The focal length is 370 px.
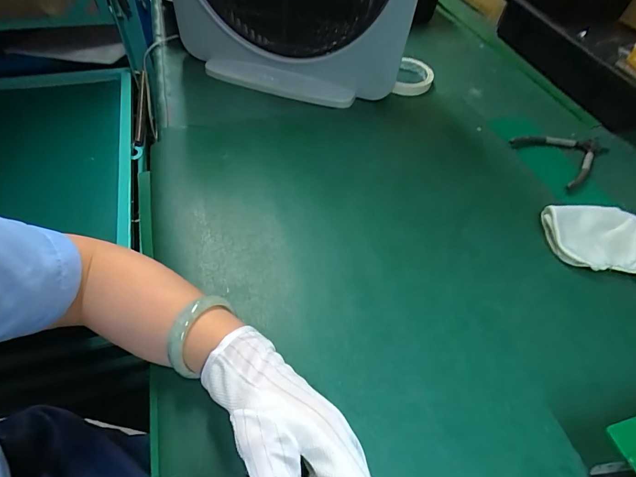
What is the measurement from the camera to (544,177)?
521mm

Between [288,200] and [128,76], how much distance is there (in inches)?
20.94

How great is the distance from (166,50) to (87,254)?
46.4cm

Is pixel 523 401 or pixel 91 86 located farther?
pixel 91 86

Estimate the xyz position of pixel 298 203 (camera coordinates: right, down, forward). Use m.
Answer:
(-0.026, -0.043, 0.462)

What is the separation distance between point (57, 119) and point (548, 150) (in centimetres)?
93.6

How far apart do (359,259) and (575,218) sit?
0.862 feet

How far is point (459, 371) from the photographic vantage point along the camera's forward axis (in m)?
0.350

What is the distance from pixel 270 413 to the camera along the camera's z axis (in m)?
0.227

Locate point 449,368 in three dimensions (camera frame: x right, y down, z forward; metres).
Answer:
(0.123, 0.124, 0.351)

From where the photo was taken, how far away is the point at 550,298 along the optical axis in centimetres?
40.4

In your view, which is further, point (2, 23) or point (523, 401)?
point (2, 23)

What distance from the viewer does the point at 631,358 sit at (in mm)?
367

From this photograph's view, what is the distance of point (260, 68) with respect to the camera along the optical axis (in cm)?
58.1

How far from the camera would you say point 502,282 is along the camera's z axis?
0.418 metres

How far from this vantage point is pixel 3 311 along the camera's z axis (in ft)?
0.816

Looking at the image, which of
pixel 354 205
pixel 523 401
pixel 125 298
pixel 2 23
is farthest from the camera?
pixel 2 23

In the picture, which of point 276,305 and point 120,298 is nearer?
point 120,298

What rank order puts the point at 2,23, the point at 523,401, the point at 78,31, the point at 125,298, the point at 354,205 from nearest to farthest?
the point at 125,298 → the point at 523,401 → the point at 354,205 → the point at 2,23 → the point at 78,31

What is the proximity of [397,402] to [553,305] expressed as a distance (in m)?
0.202

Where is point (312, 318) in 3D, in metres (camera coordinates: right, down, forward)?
(-0.007, 0.082, 0.369)

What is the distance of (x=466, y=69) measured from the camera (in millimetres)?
678

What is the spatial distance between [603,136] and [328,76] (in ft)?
1.439
